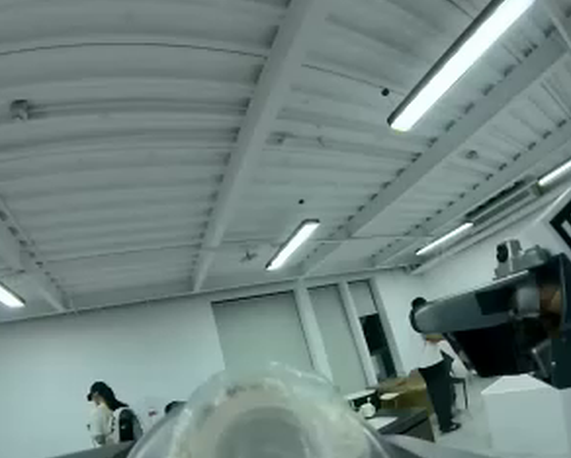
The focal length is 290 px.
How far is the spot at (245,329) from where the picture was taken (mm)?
about 4742 mm
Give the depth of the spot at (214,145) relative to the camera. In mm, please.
about 2216 mm
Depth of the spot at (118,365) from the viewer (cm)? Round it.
about 350 cm
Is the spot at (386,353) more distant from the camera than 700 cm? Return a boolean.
false
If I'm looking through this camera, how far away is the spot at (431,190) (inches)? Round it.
about 160 in
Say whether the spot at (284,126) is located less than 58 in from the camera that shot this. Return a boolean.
false
